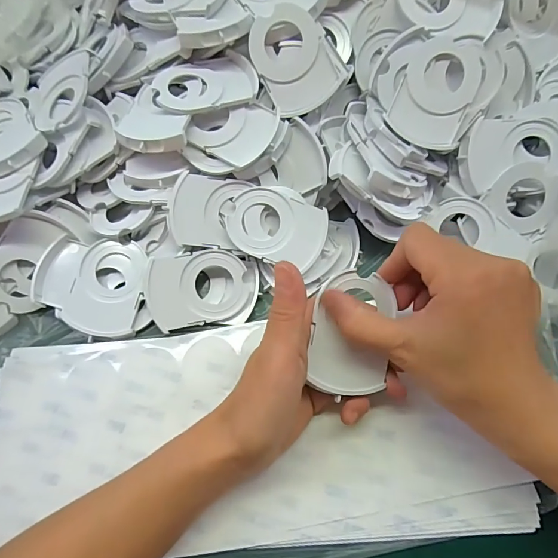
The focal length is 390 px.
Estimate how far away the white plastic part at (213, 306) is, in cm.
30.0
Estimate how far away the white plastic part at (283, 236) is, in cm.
29.8
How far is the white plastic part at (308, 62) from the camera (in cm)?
30.4
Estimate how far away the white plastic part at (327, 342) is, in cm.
24.1
